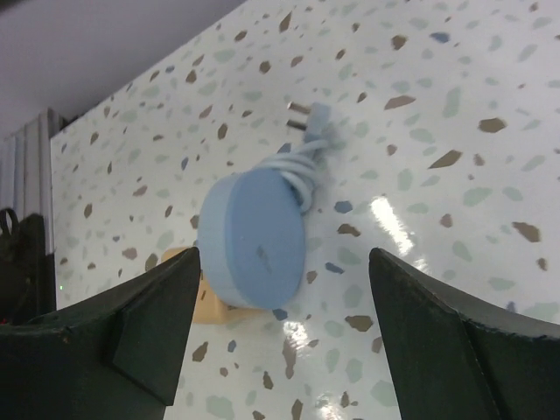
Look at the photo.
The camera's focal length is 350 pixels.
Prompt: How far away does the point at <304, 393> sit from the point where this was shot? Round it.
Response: About 25 cm.

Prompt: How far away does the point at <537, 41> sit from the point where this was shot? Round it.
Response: About 29 cm.

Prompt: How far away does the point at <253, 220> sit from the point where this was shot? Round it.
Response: About 23 cm.

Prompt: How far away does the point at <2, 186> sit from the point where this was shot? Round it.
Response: About 50 cm.

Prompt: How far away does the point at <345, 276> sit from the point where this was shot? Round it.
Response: About 27 cm.

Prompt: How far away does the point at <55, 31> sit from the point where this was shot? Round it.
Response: About 45 cm.

